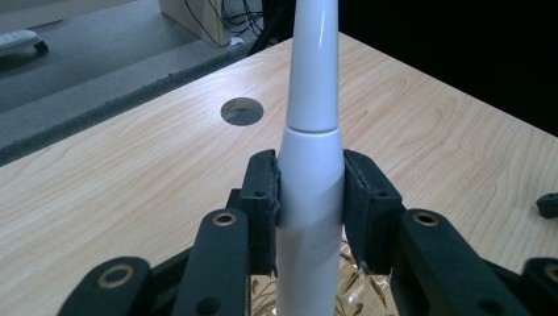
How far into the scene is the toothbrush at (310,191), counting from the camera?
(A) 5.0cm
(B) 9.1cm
B
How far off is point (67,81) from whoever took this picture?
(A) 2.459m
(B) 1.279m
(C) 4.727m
B
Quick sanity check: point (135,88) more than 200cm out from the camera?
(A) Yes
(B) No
B
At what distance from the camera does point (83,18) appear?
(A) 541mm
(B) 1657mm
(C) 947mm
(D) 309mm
B
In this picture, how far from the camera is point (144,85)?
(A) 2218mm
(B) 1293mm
B
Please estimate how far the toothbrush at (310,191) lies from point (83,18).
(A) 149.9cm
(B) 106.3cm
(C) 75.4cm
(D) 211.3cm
D
